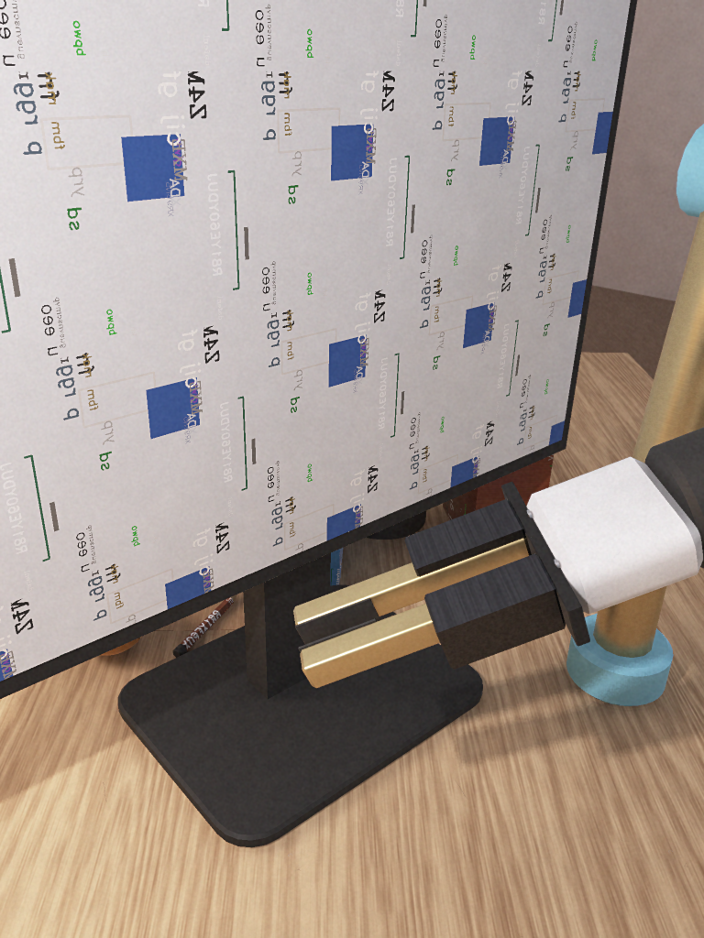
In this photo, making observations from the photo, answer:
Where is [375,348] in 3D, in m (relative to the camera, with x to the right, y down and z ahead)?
(0.014, -0.073, 0.499)

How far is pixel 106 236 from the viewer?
0.364m

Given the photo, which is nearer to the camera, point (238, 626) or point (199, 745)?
point (199, 745)

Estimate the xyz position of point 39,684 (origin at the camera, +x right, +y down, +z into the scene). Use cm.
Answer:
(-22.4, 15.5, 59.2)

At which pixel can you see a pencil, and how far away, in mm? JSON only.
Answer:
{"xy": [203, 627], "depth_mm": 643}

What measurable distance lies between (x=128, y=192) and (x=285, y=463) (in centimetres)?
18.0

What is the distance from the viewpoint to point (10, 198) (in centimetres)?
33.2

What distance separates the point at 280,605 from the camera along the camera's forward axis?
1.783 feet

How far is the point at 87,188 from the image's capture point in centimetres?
35.1

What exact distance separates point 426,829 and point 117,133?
0.410m

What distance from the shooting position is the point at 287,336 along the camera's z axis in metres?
0.451

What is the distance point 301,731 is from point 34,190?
0.367 meters

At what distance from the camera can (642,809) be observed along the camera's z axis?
0.508 meters

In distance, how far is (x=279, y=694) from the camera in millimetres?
575

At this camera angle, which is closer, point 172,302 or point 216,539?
point 172,302

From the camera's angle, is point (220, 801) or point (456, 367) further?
point (456, 367)

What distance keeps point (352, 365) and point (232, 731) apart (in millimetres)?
253

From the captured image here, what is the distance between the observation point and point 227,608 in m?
0.669
